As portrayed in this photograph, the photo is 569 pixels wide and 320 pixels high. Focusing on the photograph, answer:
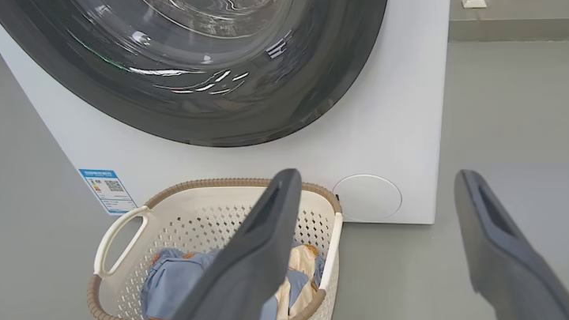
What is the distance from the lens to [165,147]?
0.609 metres

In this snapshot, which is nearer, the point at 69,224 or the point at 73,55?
the point at 73,55

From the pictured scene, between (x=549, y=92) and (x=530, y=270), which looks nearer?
(x=530, y=270)

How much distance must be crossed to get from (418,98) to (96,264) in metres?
0.424

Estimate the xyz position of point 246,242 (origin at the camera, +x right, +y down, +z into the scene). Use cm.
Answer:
(-0.7, 1.6, 8.2)

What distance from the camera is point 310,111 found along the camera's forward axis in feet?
1.447

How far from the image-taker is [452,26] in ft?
3.566

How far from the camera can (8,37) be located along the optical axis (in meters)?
0.542

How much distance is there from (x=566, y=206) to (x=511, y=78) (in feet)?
1.463

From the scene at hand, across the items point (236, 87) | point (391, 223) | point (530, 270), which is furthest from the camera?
point (391, 223)

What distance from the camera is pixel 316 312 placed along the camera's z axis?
417mm

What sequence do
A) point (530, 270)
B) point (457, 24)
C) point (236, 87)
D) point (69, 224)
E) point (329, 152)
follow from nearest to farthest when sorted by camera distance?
1. point (530, 270)
2. point (236, 87)
3. point (329, 152)
4. point (69, 224)
5. point (457, 24)

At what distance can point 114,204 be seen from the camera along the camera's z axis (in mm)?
733

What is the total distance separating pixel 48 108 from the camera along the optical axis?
61.1 centimetres

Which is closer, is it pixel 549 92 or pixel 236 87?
pixel 236 87

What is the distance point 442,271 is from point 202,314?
55.7 cm

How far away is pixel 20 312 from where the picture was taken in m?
0.671

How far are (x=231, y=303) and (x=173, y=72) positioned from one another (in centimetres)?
45.9

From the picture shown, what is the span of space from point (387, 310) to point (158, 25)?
47.6 centimetres

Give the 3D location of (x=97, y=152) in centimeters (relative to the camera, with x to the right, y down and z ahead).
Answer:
(-27.5, -1.3, 65.1)

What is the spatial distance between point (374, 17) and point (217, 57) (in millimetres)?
224

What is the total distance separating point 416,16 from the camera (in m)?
0.383

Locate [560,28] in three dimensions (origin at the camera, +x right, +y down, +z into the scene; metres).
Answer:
(0.807, -0.382, 0.999)
